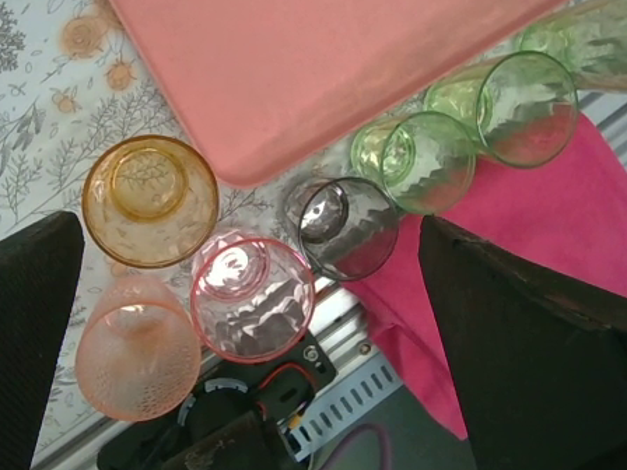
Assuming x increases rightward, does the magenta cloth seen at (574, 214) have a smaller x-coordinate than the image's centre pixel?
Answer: no
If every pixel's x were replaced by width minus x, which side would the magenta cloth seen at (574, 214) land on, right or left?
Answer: left
